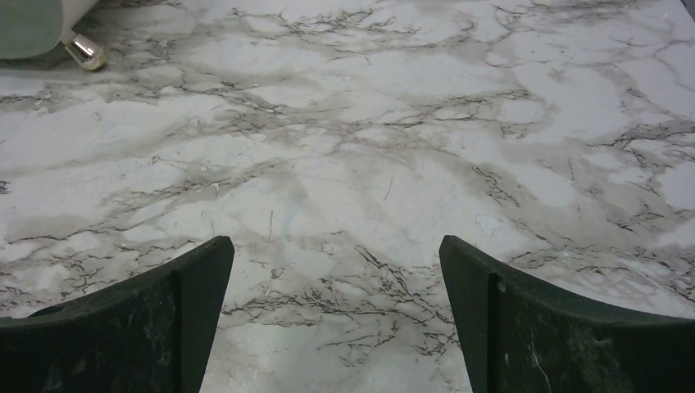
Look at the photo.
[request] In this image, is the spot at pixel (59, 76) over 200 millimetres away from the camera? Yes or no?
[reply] yes
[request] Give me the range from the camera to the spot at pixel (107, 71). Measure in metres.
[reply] ~0.325 metres
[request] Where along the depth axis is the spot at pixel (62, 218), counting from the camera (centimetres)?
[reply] ~24.1 centimetres
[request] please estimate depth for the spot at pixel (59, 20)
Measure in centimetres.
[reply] ~28.8 centimetres
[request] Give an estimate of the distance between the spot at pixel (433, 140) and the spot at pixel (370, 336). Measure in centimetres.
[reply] ~15.1 centimetres
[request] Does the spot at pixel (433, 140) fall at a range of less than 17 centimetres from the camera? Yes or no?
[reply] no
